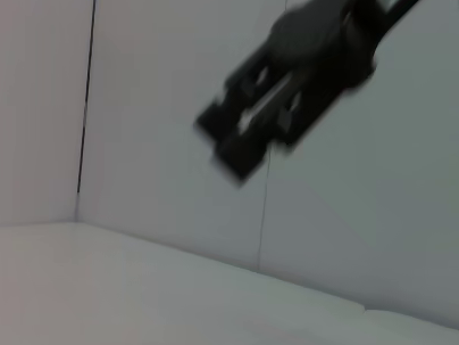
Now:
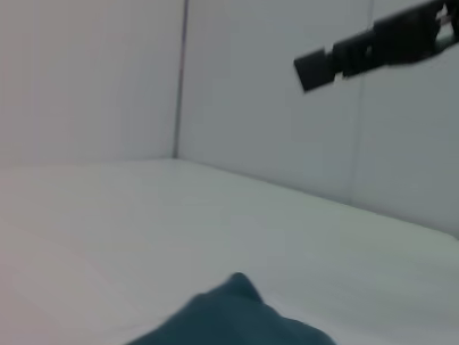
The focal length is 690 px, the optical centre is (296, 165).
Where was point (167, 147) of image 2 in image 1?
[68, 210]
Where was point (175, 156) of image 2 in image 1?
[76, 219]
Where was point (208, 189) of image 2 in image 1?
[108, 257]
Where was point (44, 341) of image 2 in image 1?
out of view
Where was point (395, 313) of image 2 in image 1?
out of view
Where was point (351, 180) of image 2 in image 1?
[260, 246]
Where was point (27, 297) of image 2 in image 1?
out of view
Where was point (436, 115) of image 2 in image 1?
[344, 181]
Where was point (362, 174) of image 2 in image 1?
[271, 240]
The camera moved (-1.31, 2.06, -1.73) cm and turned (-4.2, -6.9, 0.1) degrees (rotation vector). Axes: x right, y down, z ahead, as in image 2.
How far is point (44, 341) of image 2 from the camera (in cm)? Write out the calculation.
Match in image 1: out of view, so can't triangulate
Estimated depth ≈ 47.0 cm
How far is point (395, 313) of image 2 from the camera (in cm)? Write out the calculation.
Match in image 1: out of view, so can't triangulate
Estimated depth ≈ 58.1 cm
